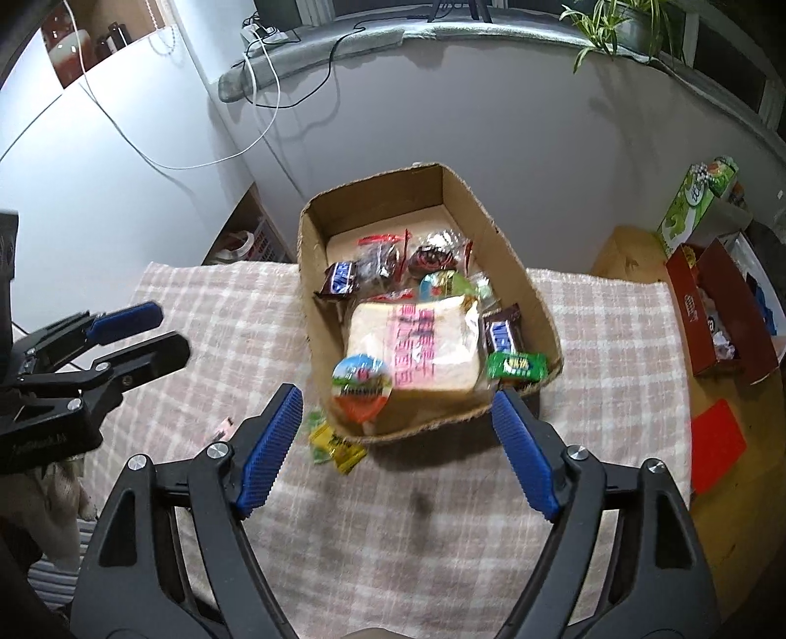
Looking at the image, the bagged bread loaf is positioned relative to the yellow packet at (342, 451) in this vertical direction: up.
The depth of the cardboard box at (424, 198) relative to the yellow packet, from the camera's perspective: farther.
Considering only the image's vertical axis, the way the cardboard box at (424, 198) lies from the bagged bread loaf is up.
